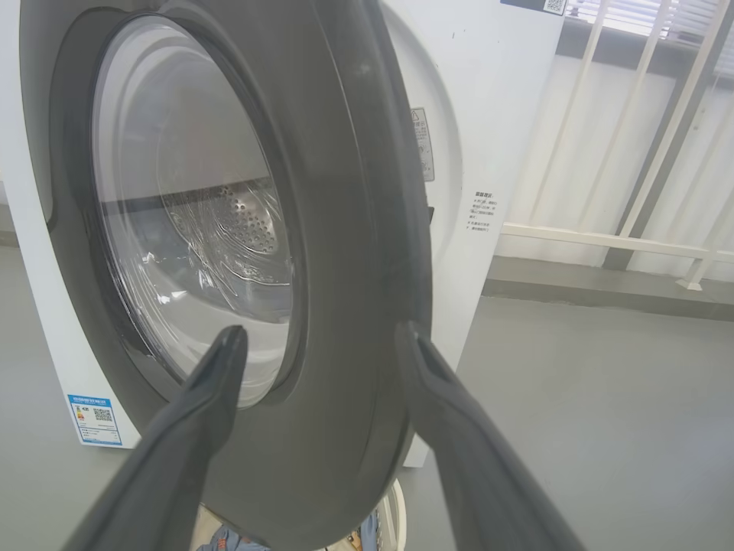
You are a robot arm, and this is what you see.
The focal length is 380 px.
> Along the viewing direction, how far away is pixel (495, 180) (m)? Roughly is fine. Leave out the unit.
0.43
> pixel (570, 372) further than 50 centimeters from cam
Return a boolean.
True
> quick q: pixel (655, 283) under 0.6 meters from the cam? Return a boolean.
False
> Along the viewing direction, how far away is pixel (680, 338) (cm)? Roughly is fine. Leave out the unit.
126
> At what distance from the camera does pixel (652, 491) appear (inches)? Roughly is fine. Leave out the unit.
28
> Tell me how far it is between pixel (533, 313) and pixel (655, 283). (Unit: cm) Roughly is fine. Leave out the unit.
59
